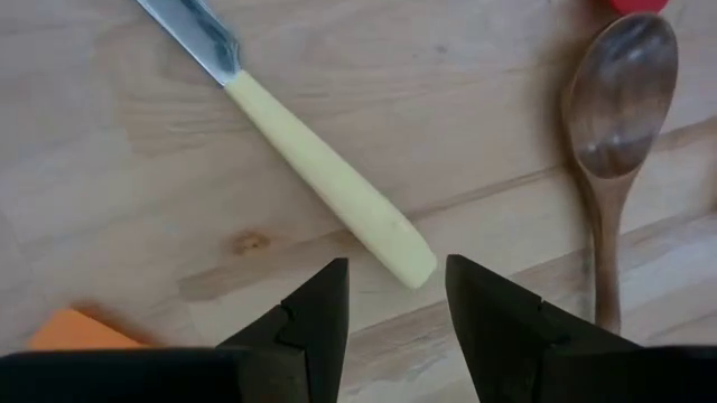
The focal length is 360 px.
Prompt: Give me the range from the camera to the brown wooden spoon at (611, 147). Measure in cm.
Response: Roughly 16.0 cm.

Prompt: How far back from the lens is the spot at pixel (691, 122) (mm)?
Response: Roughly 189 mm.

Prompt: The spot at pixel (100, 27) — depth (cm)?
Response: Roughly 12.1 cm.

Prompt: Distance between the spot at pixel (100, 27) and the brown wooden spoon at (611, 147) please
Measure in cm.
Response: Roughly 20.6 cm.

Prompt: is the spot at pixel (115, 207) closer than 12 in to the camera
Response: Yep.

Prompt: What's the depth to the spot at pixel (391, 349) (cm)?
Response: Roughly 17.1 cm.

